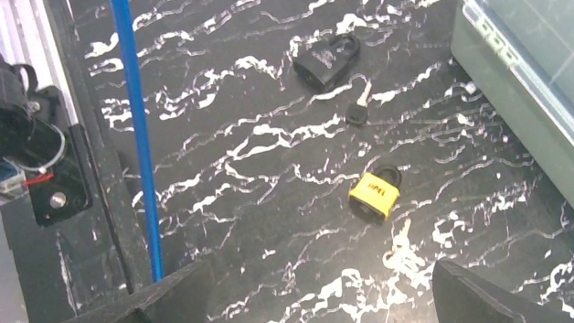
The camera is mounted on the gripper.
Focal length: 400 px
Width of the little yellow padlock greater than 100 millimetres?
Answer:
No.
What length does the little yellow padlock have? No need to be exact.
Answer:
Best guess, 70 millimetres.
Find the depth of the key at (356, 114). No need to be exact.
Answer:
It's 495 millimetres away.
